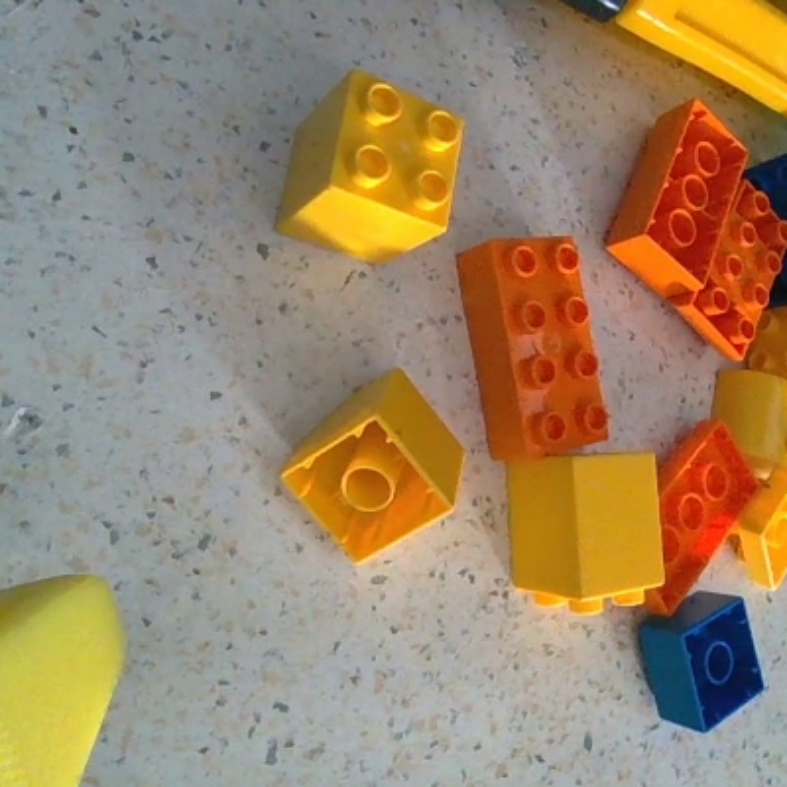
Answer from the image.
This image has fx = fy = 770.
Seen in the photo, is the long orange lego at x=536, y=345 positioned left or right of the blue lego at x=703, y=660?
left

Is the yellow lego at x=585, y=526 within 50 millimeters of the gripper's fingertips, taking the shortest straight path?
nope

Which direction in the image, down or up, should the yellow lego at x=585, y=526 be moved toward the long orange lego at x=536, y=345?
up

